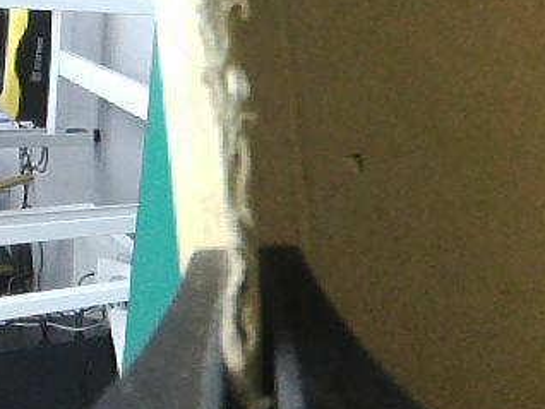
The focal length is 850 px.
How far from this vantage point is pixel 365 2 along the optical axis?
0.15 meters

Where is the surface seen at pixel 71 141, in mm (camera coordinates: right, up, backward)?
(-747, 233, -3117)

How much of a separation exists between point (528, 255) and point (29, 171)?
356.0cm

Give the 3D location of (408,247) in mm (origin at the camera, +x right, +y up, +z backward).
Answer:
(24, -7, -152)

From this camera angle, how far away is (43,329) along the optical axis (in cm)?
223.7

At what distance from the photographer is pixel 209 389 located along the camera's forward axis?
84mm

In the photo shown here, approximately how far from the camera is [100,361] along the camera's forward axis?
88.73 inches

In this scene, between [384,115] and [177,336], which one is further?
[384,115]

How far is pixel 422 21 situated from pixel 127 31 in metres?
2.63

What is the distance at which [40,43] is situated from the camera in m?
3.17

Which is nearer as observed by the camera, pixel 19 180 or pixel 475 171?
pixel 475 171

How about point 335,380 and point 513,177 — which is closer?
point 335,380

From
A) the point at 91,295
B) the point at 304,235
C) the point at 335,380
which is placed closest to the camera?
the point at 335,380

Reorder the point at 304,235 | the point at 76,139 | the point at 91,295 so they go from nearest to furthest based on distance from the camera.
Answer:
the point at 304,235 → the point at 91,295 → the point at 76,139

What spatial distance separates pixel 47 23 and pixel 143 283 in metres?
2.65

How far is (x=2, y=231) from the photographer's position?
2037mm

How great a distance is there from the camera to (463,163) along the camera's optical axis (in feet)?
0.51

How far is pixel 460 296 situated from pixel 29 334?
219.7cm

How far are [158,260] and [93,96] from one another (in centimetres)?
252.6

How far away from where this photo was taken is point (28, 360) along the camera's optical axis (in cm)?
216.3

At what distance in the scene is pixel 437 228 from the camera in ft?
0.51

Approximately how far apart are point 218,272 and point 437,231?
0.194 ft

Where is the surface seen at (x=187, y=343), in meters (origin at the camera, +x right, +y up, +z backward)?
(-0.009, -0.014, -0.092)
